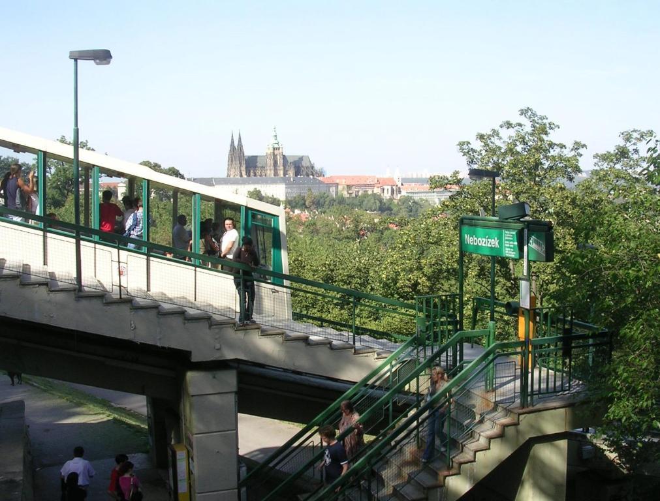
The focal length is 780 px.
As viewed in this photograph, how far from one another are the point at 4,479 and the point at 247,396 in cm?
380

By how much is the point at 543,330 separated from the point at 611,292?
2309 mm

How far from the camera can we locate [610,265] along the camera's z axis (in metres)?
8.84

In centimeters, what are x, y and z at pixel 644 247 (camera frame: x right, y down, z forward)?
(346, -3, 864)

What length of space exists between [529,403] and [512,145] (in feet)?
66.4

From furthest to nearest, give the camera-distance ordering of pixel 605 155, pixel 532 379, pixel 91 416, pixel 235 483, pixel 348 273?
pixel 348 273, pixel 605 155, pixel 91 416, pixel 235 483, pixel 532 379

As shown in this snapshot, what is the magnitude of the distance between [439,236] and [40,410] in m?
14.5

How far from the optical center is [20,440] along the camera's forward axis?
1403 cm

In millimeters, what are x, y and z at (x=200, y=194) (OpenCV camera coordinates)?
(-2249, -966, 13562)

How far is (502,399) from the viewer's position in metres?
9.89

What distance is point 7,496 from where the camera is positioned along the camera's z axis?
10688 millimetres

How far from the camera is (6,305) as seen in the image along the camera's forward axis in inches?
396

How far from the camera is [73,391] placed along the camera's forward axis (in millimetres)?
26609

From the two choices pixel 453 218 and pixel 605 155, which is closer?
pixel 453 218

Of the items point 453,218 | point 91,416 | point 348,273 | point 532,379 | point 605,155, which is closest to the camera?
point 532,379

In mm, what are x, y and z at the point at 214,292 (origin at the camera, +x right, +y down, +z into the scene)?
(-1781, 649, 12078)

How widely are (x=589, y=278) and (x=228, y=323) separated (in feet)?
16.2

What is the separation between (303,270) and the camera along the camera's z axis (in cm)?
4369

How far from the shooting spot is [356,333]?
1304cm

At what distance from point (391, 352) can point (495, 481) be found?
8.63ft

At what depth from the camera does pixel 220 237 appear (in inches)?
553

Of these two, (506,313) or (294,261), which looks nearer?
(506,313)
